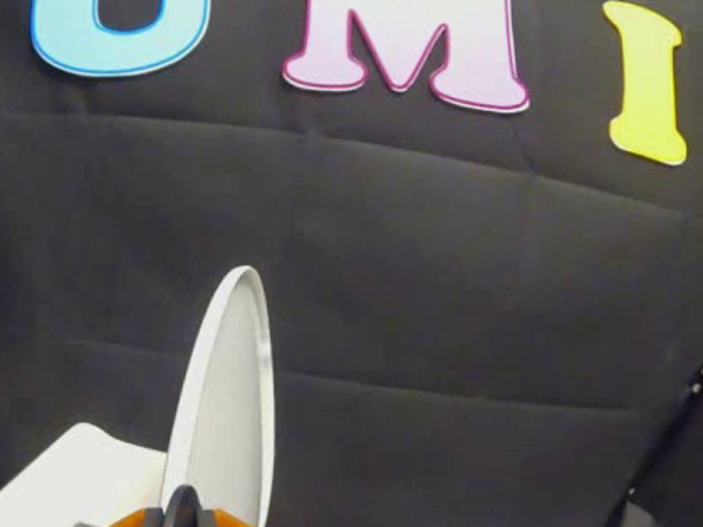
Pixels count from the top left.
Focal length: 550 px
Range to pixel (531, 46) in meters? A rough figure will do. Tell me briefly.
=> In this image, the depth of pixel (531, 46) is roughly 0.75 meters.
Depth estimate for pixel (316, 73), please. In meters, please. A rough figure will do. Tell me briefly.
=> Measured from the camera, pixel (316, 73) is 0.73 meters away.
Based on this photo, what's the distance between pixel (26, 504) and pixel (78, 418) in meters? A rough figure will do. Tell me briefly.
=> The distance separating pixel (26, 504) and pixel (78, 418) is roughly 0.49 meters.
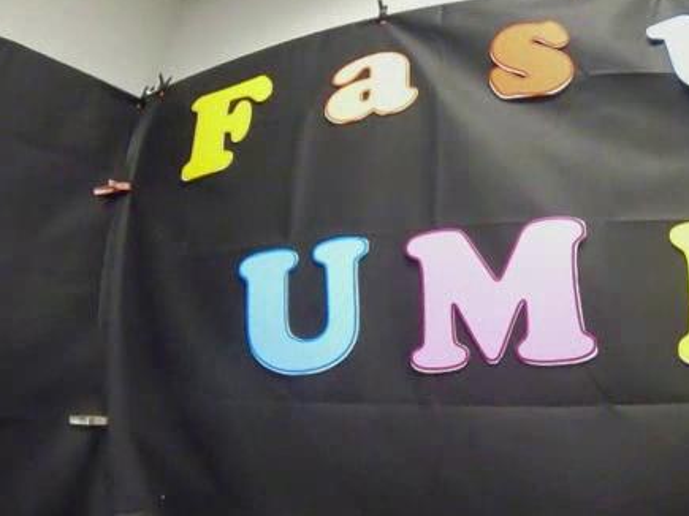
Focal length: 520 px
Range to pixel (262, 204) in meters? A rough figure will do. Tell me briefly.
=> In this image, the depth of pixel (262, 204) is roughly 1.25 meters.
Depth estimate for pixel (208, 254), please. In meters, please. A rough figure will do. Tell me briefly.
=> Measured from the camera, pixel (208, 254) is 1.27 meters away.
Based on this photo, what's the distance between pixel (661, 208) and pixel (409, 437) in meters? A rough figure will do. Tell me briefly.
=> The distance separating pixel (661, 208) and pixel (409, 437) is roughly 0.69 meters.
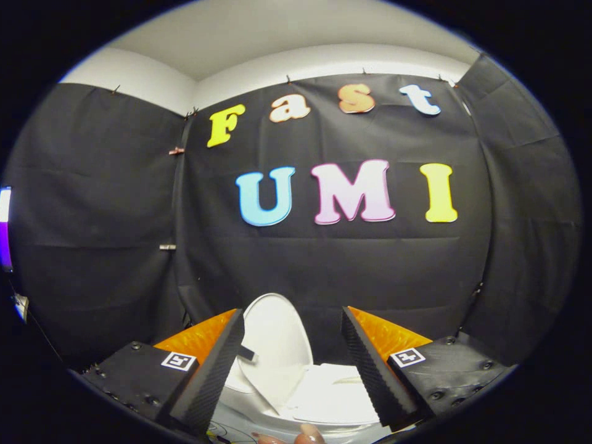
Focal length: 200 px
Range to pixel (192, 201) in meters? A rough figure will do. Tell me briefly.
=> In this image, the depth of pixel (192, 201) is roughly 1.13 meters.
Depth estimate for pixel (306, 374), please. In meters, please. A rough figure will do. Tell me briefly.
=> Measured from the camera, pixel (306, 374) is 0.50 meters away.
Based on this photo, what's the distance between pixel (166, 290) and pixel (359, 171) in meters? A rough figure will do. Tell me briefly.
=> The distance separating pixel (166, 290) and pixel (359, 171) is roughly 1.32 meters.
